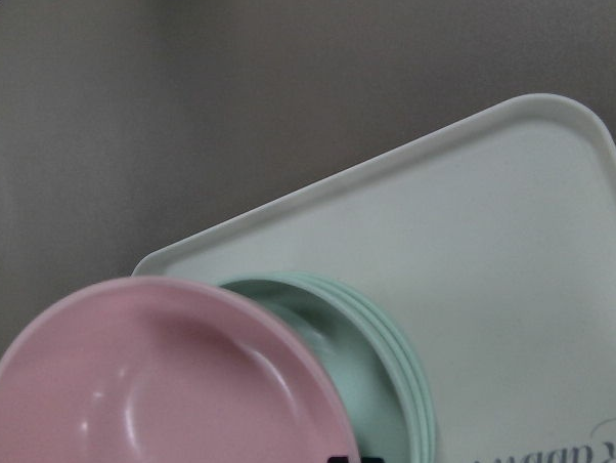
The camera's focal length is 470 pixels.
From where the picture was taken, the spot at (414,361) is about 248 mm away.
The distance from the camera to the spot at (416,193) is 256 mm.
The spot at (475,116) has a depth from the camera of 238 mm.
